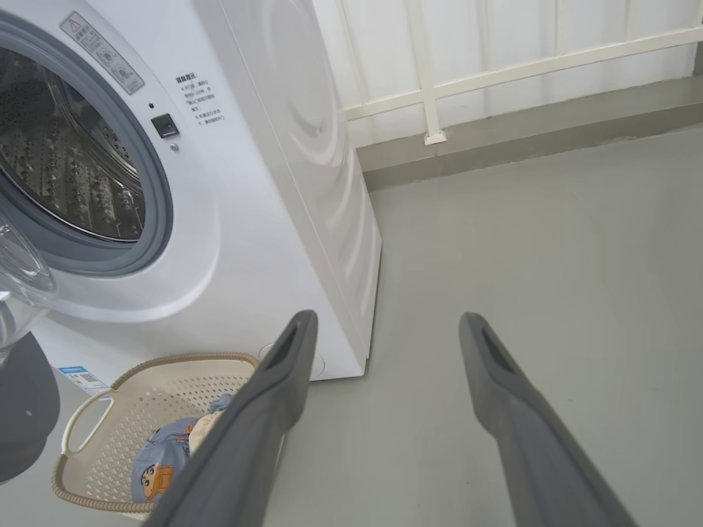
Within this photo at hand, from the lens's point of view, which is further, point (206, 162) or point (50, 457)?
point (50, 457)

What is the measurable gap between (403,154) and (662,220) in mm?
704

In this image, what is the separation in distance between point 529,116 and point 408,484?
43.31 inches

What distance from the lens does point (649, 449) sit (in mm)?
396

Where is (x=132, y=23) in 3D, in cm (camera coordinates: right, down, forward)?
(-19.2, -21.0, 31.9)

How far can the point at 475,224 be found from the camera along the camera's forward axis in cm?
86.3

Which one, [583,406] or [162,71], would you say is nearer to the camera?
[162,71]

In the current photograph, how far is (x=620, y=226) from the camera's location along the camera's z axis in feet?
2.290

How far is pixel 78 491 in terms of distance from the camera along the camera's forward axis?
49.1cm

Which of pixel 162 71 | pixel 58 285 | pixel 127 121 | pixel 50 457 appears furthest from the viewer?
pixel 50 457

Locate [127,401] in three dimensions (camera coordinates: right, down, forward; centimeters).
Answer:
(-36.0, 22.3, 60.1)

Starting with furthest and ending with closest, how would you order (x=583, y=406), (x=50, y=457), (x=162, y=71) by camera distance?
(x=50, y=457), (x=583, y=406), (x=162, y=71)

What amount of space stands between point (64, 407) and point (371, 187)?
3.085 ft

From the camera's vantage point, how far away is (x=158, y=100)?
1.221 ft

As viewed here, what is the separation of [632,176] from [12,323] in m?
1.152

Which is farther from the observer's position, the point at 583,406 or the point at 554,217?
the point at 554,217

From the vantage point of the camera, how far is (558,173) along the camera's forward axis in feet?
3.028

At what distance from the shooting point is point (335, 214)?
56.6cm

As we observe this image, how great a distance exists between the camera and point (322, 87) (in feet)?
1.947

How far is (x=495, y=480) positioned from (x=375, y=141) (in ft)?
3.456

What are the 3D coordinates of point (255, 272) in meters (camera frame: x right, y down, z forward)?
(-0.123, 0.012, 0.478)

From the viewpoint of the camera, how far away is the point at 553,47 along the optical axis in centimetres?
95.7

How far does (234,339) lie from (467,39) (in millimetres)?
991
